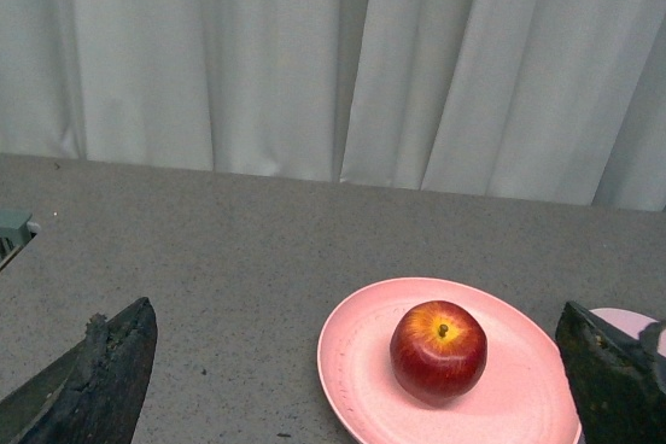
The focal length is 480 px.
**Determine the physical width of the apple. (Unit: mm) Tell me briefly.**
Probably around 75 mm.

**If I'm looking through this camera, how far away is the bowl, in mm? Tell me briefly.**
Maybe 465 mm.

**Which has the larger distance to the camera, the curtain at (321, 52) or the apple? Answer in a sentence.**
That's the curtain.

